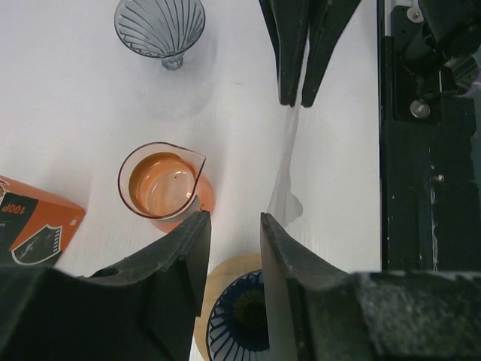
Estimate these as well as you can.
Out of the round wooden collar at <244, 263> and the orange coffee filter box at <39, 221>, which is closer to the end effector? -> the round wooden collar
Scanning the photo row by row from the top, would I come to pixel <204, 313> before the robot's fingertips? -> no
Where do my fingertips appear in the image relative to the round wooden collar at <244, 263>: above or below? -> above
